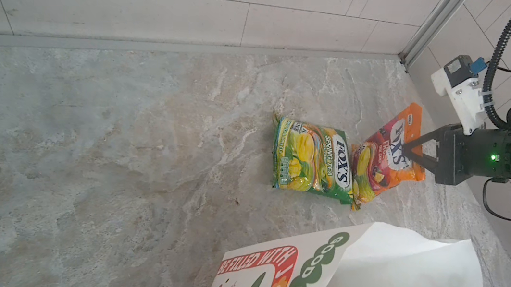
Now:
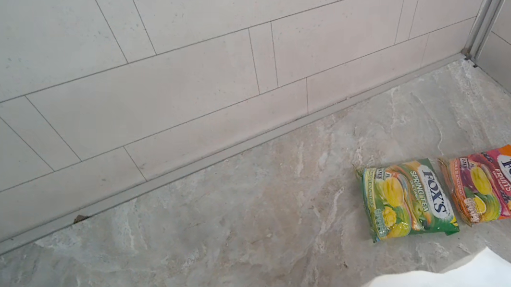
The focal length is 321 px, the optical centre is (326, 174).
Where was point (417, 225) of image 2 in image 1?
[317, 185]
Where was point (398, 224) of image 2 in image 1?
[301, 178]
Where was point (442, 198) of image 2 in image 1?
[346, 169]
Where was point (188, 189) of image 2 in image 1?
[70, 64]
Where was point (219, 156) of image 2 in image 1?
[123, 44]
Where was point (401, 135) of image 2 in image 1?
[326, 102]
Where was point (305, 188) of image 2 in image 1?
[215, 114]
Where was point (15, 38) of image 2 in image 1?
out of view
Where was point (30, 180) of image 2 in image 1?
out of view
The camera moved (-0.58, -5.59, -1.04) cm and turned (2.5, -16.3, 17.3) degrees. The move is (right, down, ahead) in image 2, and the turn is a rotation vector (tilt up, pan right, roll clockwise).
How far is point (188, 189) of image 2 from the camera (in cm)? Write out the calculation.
Same point in image 1: (70, 64)
Lens distortion: small, but non-square pixels can throw off triangulation
Depth ≈ 55.2 cm
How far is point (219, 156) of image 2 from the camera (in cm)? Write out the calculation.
Same point in image 1: (123, 44)
Lens distortion: small, but non-square pixels can throw off triangulation
Depth ≈ 59.5 cm
